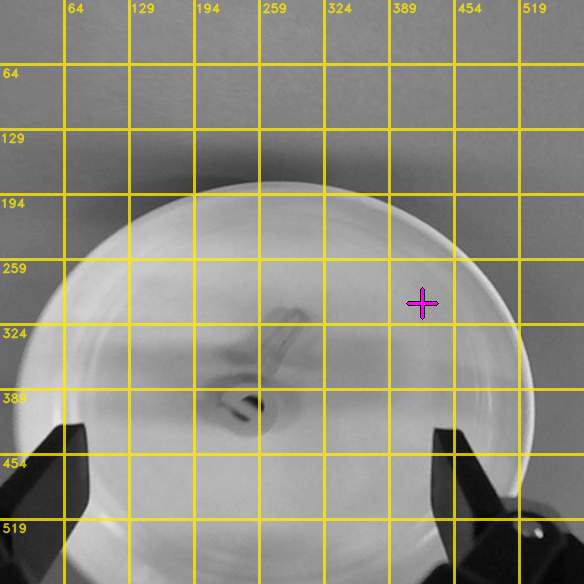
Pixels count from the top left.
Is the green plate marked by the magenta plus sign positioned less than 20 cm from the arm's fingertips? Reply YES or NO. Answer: YES.
